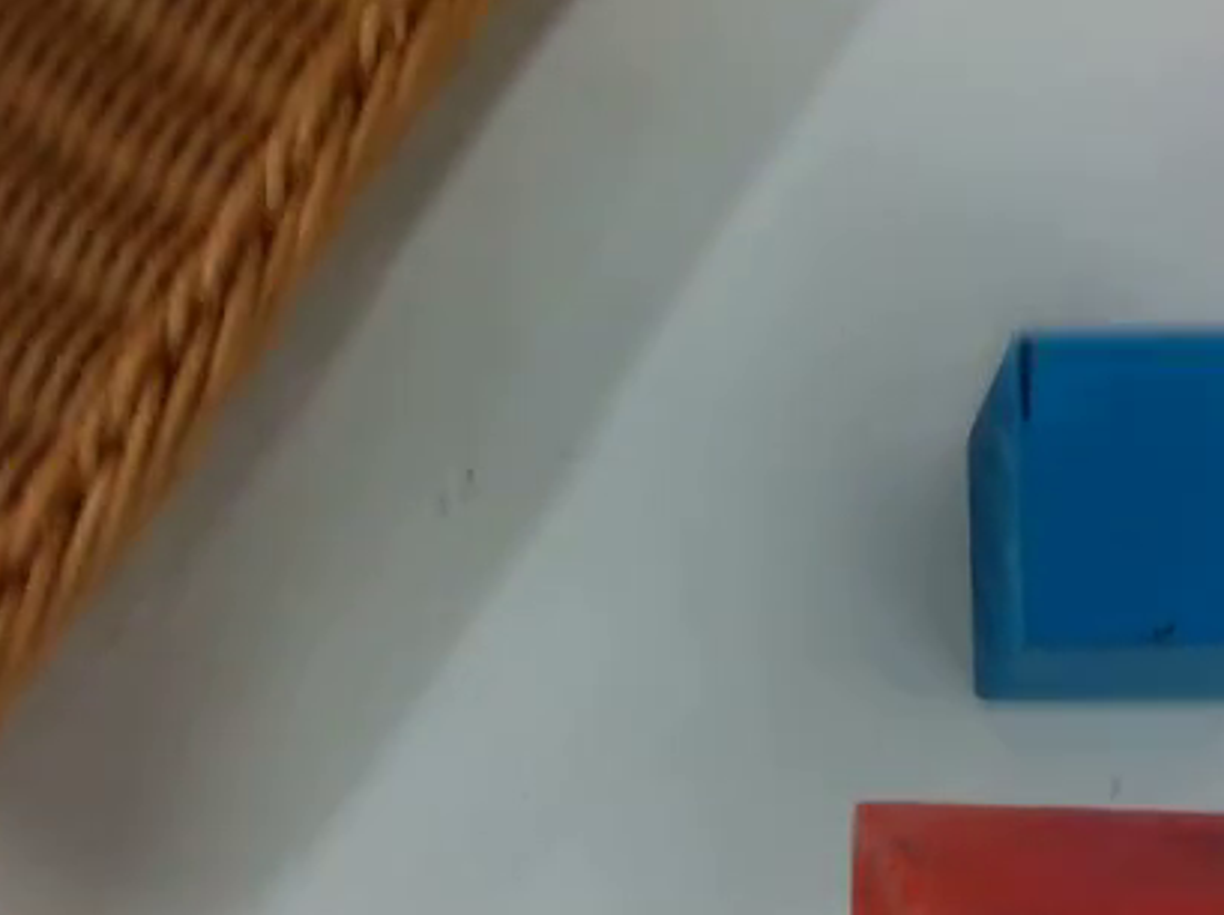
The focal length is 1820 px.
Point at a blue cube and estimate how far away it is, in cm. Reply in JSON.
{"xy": [1162, 512], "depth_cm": 27.8}
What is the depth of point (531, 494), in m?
0.336
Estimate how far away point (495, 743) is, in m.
0.327
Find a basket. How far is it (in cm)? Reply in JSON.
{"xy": [16, 285], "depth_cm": 33.5}
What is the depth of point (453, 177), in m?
0.348
